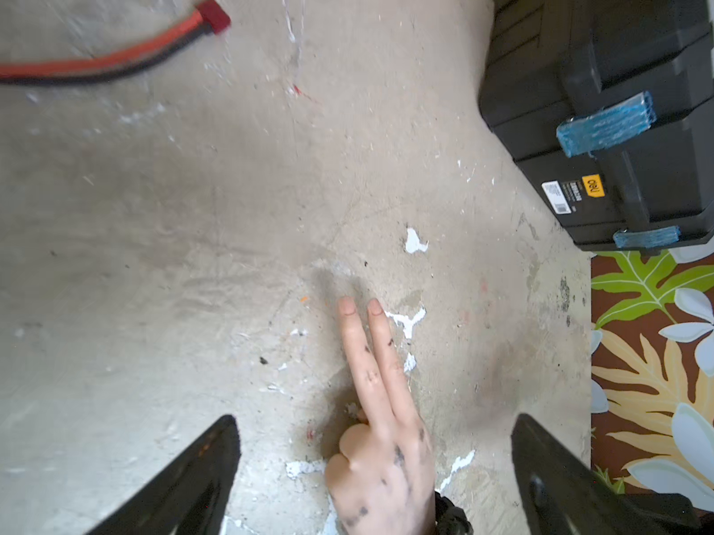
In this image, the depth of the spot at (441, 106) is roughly 30cm.
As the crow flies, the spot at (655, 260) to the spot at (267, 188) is 77cm.
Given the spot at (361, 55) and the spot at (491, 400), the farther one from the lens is the spot at (491, 400).
